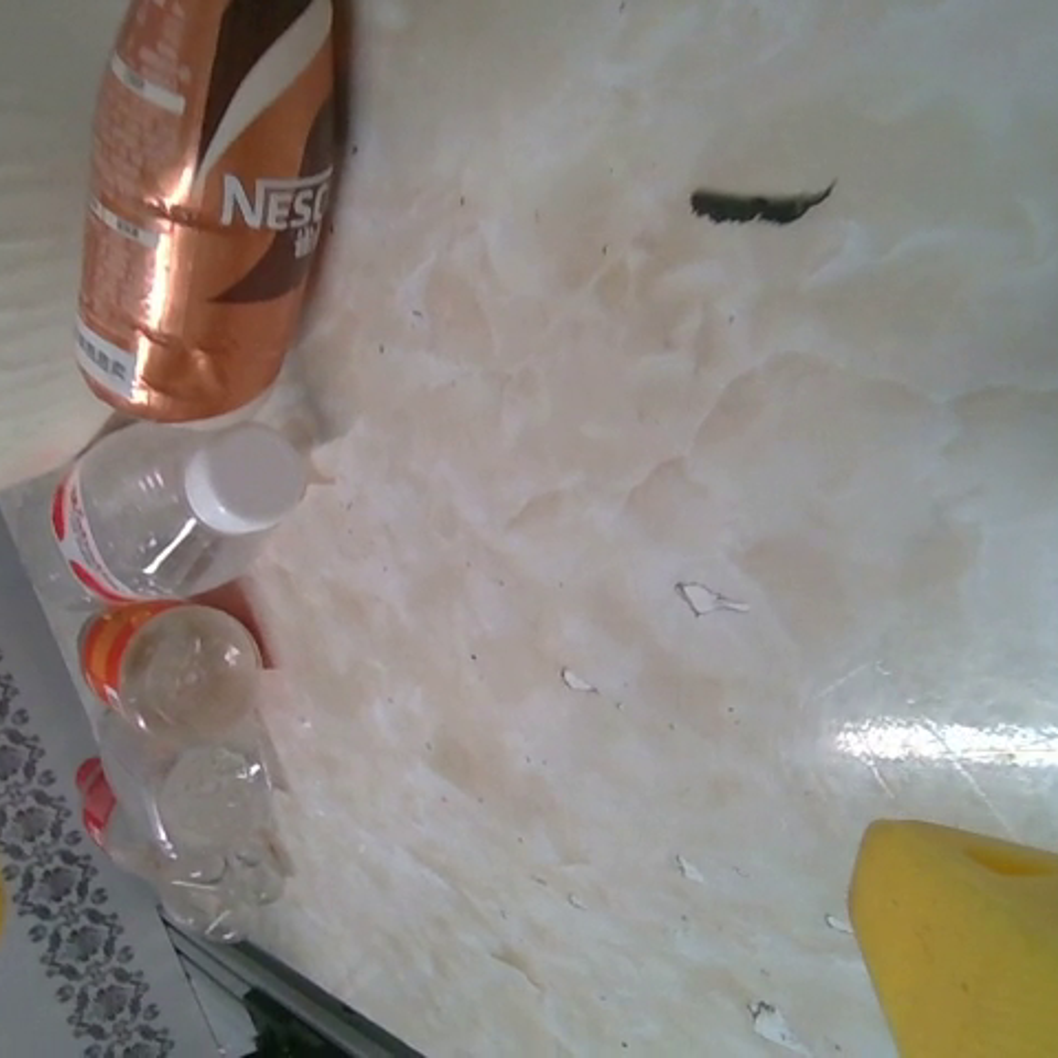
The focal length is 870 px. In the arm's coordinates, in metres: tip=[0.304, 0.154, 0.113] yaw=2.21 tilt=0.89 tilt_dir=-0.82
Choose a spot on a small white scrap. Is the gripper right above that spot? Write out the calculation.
Small white scrap: at (702, 600)
Spot straight below the gripper: (885, 550)
Error right in the image ≈ -0.032 m
Error up in the image ≈ -0.028 m
Image right, in the arm's axes = (cos(yaw), sin(yaw)) = (cos(2.21), sin(2.21)) = (-0.597, 0.803)
Image up, in the arm's axes = (-sin(yaw), cos(yaw)) = (-0.803, -0.597)
Move = error right × image right + error up × image up = -0.032 × (-0.597, 0.803) + (-0.028) × (-0.803, -0.597) = (0.042, -0.009) m
New position = tip + move = (0.304, 0.154) + (0.042, -0.009) = (0.346, 0.145) m
Distance to move = √(0.042² + (-0.009)²) = 0.043 m
Lined up (within 0.02 m)? 0.043 ≥ 0.02, so no
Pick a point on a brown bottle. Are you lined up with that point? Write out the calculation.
Brown bottle: at (212, 122)
Spot straight below the gripper: (885, 550)
Error right in the image ≈ -0.140 m
Error up in the image ≈ 0.059 m
Image right, in the arm's axes = (cos(yaw), sin(yaw)) = (cos(2.21), sin(2.21)) = (-0.597, 0.803)
Image up, in the arm's axes = (-sin(yaw), cos(yaw)) = (-0.803, -0.597)
Move = error right × image right + error up × image up = -0.140 × (-0.597, 0.803) + 0.059 × (-0.803, -0.597) = (0.036, -0.148) m
New position = tip + move = (0.304, 0.154) + (0.036, -0.148) = (0.340, 0.006) m
Distance to move = √(0.036² + (-0.148)²) = 0.152 m
Lined up (within 0.02 m)? 0.152 ≥ 0.02, so no
